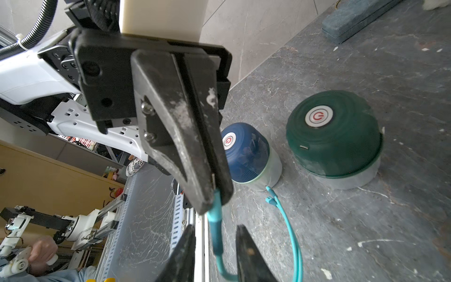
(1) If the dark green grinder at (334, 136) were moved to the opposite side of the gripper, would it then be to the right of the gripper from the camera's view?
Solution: no
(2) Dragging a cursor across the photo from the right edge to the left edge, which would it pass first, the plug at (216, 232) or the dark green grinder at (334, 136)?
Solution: the dark green grinder
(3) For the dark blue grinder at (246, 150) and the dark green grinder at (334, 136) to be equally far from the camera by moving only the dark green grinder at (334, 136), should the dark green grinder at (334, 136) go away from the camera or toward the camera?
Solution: away from the camera
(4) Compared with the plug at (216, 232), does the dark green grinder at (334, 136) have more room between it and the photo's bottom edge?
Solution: yes
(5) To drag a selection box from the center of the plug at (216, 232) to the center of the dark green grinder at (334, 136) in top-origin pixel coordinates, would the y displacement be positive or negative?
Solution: negative
